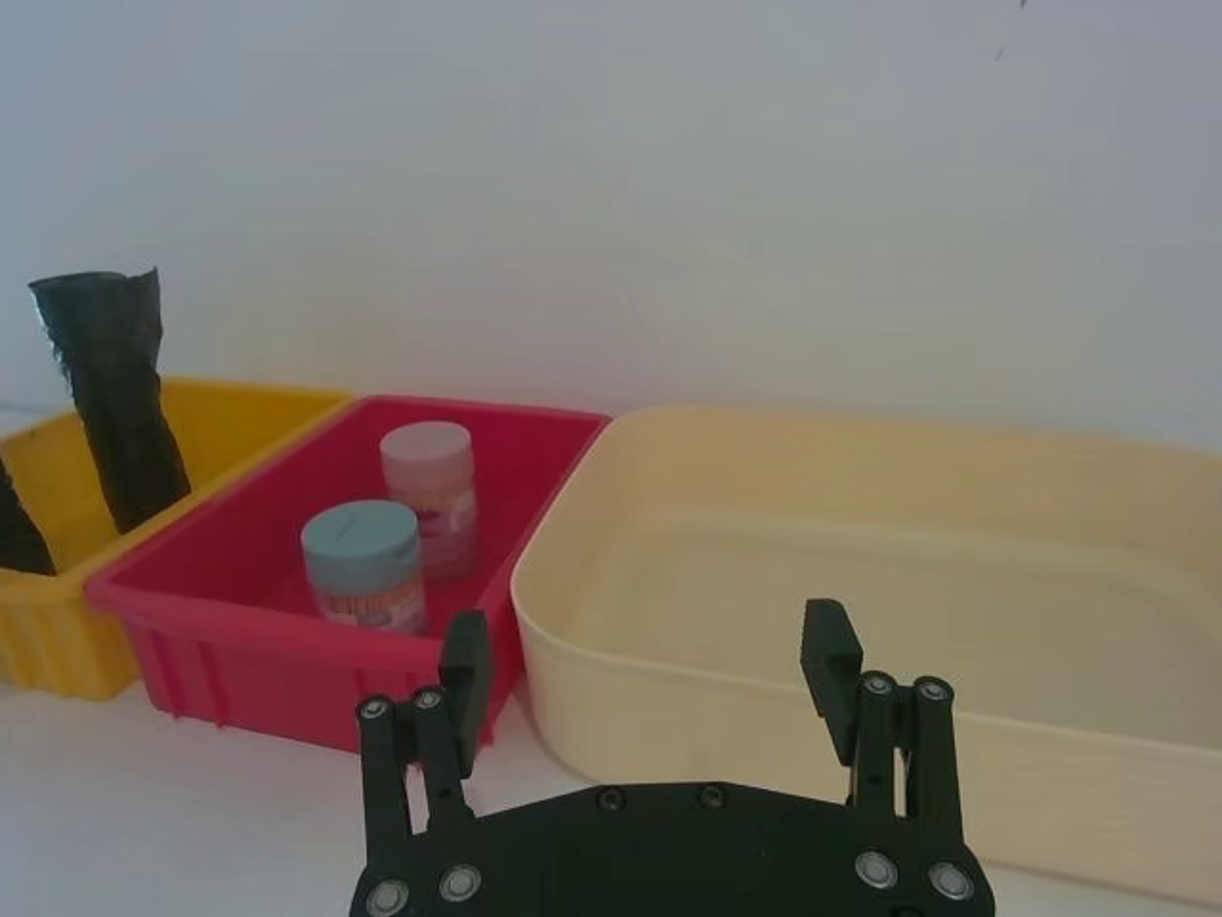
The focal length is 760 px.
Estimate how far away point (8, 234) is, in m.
0.61
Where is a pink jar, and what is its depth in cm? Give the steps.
Location: (426, 457)
Edges: (423, 422), (439, 578)
Span in the image = √((439 − 423)² + (578 − 422)²) = 157 px
Real span ≈ 8.9 cm
Depth = focal length × real span ÷ span in the image = 760 × 8.9 ÷ 157 = 43.1 cm
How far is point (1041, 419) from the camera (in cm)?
48.1
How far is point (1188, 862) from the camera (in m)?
0.25
